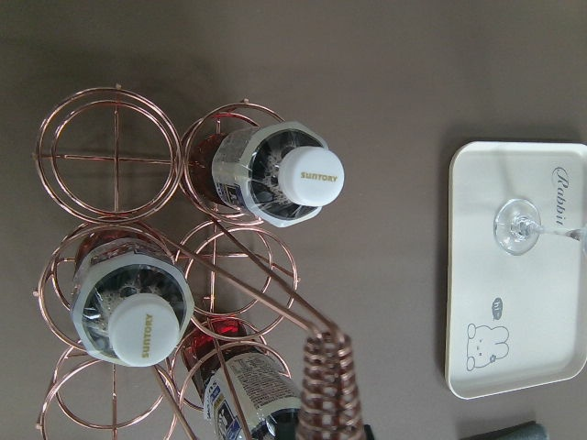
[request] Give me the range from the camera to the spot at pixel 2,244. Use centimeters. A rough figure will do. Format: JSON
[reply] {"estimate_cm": 37}
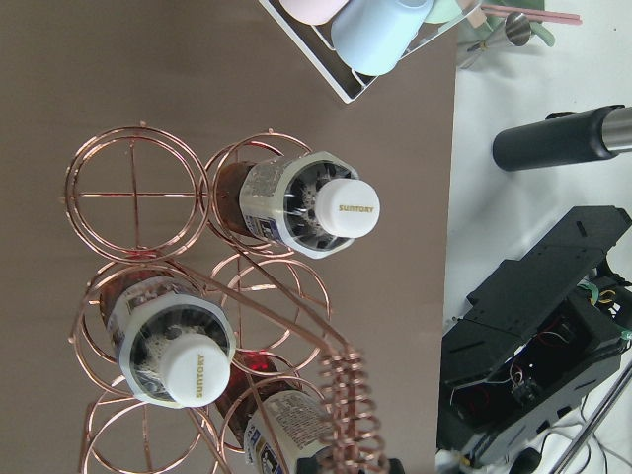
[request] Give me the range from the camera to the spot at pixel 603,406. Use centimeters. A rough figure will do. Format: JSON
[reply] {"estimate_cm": 92}
